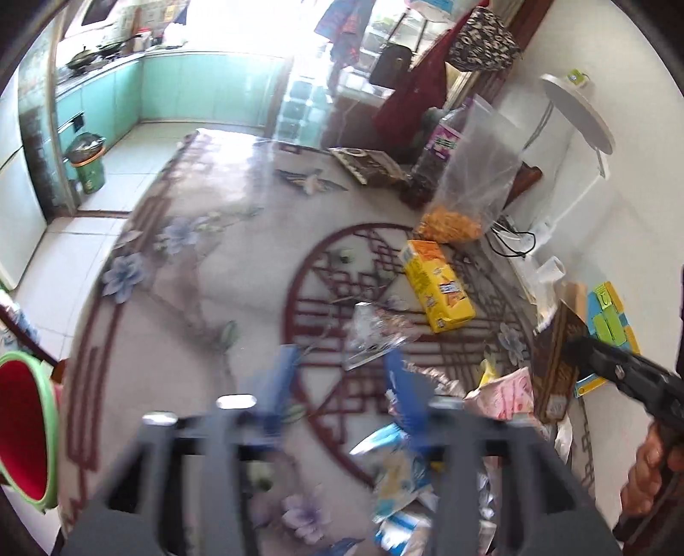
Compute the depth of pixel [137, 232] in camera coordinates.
Approximately 25.5 cm.
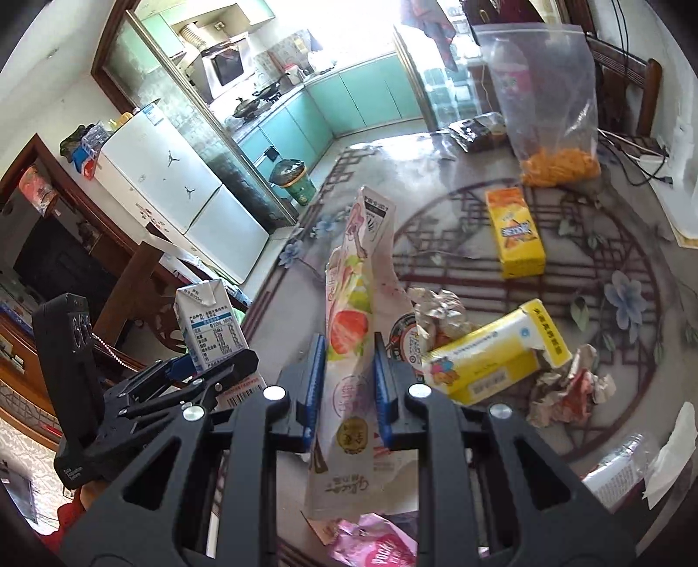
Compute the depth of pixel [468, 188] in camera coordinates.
Approximately 41.6 cm.
